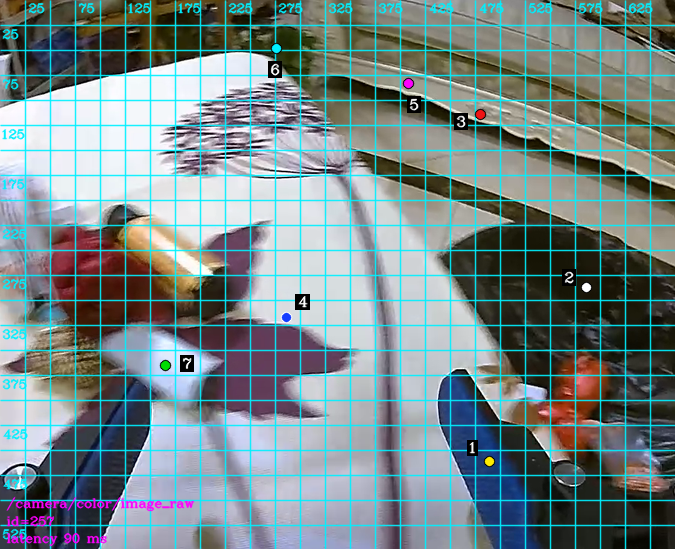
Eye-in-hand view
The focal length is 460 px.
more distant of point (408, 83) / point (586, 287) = Point (408, 83)
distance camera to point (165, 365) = 0.149 m
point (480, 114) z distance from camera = 1.418 m
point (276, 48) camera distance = 1.296 m
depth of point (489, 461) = 0.087 m
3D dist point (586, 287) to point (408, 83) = 1.257 m
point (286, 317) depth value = 0.177 m
